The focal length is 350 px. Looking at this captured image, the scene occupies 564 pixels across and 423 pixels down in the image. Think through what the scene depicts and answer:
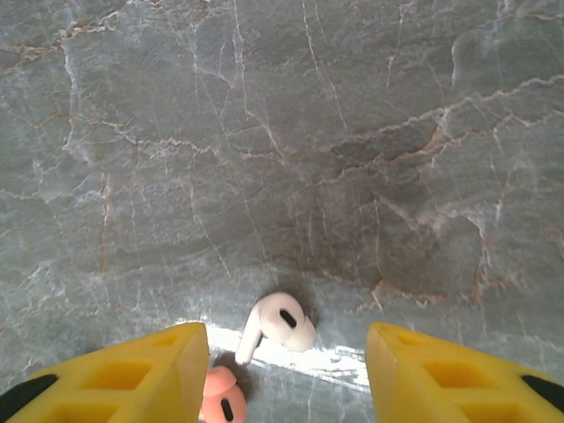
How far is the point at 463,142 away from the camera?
0.335ft

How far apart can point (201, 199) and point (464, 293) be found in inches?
3.69

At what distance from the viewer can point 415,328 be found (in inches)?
4.44

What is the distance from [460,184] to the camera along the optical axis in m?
0.104

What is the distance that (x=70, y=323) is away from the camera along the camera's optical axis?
0.148m

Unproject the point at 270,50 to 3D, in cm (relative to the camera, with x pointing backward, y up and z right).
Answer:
(-11.2, 5.2, -0.5)

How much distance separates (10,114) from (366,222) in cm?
14.9

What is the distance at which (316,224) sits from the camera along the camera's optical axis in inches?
4.57

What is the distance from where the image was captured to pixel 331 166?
11.2 cm

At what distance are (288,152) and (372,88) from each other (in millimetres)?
33

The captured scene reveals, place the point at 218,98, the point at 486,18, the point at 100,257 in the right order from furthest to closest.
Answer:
1. the point at 100,257
2. the point at 218,98
3. the point at 486,18

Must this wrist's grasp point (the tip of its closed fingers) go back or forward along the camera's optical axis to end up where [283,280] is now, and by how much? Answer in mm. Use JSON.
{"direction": "forward", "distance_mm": 28}

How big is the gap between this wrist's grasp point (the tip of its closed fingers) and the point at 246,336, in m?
0.034

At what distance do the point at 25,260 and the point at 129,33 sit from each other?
107mm

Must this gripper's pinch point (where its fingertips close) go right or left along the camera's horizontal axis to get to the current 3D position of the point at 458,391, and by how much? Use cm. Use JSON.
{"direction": "right", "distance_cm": 2.9}

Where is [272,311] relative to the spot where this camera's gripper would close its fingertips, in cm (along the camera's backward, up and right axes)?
(-1.9, 0.1, -0.5)

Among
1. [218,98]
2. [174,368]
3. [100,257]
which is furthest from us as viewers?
[100,257]

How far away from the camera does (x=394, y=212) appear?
0.110 metres

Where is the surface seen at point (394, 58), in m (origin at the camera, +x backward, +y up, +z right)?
(-0.104, 0.045, 0.033)

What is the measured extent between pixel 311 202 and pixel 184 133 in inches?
2.04

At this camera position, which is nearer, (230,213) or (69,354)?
(230,213)

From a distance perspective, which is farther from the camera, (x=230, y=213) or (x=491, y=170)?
(x=230, y=213)

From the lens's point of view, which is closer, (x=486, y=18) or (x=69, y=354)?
(x=486, y=18)

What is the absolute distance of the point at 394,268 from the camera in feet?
0.367

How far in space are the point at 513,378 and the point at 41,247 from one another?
0.169 m

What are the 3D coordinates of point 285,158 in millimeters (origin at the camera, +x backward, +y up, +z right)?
(-116, 17, 0)

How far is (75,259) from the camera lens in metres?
0.143
